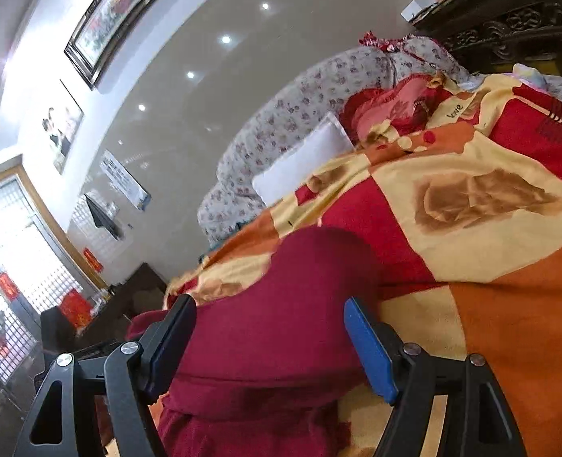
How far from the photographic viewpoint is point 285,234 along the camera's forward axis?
0.550 metres

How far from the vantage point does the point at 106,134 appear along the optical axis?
1332 millimetres

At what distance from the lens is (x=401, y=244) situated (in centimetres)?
26.7

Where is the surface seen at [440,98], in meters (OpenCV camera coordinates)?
(0.447, -0.361, 0.512)

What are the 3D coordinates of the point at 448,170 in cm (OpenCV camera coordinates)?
(25.0, -8.6, 29.8)

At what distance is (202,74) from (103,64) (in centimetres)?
84.9

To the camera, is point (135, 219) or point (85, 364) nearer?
point (85, 364)

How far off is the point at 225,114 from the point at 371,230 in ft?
3.689

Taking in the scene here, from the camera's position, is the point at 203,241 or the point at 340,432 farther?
the point at 203,241

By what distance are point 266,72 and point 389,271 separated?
116.2cm

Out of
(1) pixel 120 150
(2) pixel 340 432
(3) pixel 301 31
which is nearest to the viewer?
(2) pixel 340 432

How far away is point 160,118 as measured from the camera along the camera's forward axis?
123.5 centimetres

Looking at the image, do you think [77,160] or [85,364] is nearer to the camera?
[85,364]

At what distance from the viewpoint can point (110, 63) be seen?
3.547 feet

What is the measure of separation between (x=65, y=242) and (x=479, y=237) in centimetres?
298.7

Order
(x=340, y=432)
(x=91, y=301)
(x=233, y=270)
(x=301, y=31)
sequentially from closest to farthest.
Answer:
(x=340, y=432) → (x=233, y=270) → (x=301, y=31) → (x=91, y=301)

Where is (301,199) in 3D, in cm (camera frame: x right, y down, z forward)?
(4.4, -6.1, 52.2)

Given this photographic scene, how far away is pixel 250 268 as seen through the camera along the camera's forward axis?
1.687 ft

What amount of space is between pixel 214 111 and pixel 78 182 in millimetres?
1454

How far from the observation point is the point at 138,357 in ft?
0.217

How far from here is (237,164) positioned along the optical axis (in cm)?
99.6

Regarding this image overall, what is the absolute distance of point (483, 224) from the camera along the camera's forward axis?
0.181 metres

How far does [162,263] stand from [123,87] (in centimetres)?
133.6
